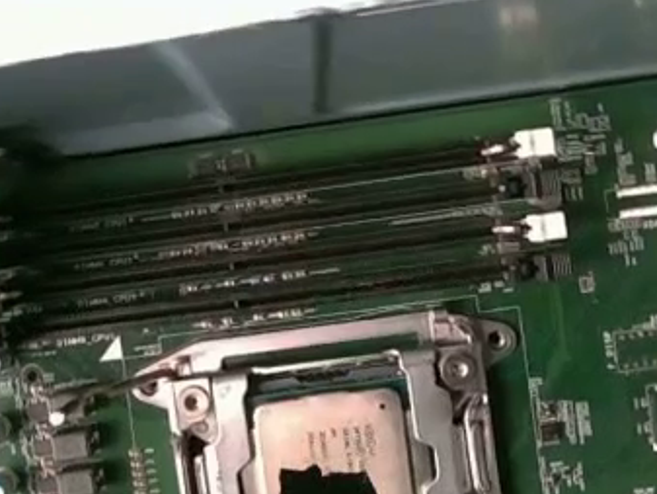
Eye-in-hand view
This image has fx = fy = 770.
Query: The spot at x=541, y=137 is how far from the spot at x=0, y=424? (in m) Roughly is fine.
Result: 0.16m
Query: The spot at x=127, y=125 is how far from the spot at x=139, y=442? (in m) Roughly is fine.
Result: 0.09m
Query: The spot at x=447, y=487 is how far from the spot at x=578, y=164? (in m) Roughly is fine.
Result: 0.09m
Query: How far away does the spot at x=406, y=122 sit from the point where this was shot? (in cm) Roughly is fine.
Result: 21cm
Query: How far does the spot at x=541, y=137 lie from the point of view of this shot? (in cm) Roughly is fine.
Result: 19cm
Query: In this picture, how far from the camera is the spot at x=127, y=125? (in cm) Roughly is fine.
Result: 19cm
